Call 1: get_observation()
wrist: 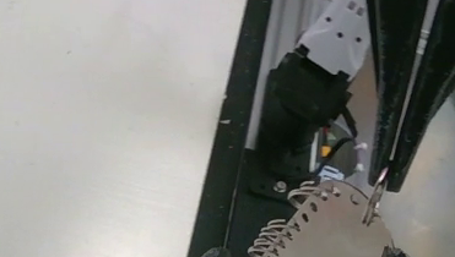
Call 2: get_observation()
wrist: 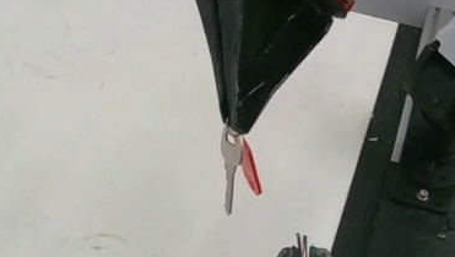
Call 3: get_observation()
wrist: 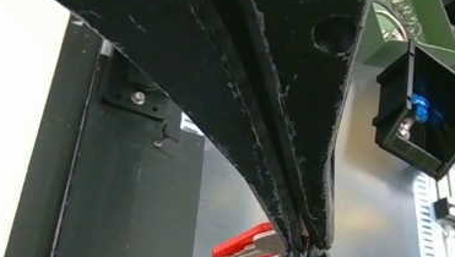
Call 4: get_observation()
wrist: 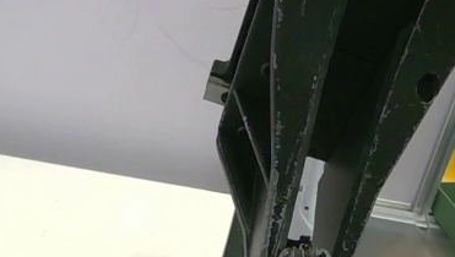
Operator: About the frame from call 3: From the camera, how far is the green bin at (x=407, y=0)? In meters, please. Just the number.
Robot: 0.970
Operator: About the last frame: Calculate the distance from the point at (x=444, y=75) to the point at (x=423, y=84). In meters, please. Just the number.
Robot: 0.007
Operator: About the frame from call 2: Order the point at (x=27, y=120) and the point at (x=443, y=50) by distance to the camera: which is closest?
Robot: point at (x=443, y=50)
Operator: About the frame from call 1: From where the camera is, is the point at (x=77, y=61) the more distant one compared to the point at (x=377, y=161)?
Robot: yes
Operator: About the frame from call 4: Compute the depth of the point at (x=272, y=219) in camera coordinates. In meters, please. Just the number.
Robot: 0.157
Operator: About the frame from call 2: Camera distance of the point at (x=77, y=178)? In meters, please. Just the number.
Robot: 0.631
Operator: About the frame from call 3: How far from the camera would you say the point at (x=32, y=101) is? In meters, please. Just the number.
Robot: 0.555
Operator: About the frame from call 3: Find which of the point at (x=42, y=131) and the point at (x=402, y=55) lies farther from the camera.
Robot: point at (x=402, y=55)
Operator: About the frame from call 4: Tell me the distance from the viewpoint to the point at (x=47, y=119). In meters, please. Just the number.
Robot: 1.008
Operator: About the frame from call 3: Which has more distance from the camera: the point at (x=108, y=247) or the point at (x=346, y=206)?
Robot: point at (x=346, y=206)
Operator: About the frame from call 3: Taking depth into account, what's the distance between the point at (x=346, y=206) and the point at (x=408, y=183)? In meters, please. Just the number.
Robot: 0.141
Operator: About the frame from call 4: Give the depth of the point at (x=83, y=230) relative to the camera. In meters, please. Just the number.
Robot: 0.826
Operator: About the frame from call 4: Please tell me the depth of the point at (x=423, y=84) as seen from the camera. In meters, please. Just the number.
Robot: 0.166
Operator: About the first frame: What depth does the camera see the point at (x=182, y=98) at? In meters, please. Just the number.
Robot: 0.657
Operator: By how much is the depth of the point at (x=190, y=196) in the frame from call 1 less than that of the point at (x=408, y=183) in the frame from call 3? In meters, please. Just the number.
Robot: 0.184
